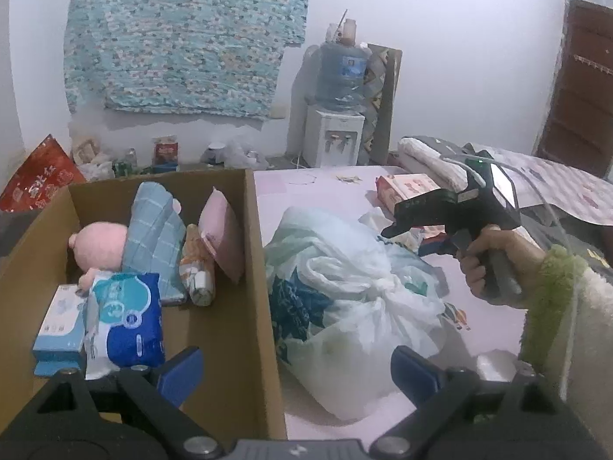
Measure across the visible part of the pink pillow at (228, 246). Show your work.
Real size ≈ 10.6 cm
Edges: (206, 201), (242, 275)
Size in pixels = √((242 − 206)² + (275 − 201)²) = 82 px
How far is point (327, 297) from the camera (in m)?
0.29
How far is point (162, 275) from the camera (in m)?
0.39
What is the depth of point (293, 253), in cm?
32.4
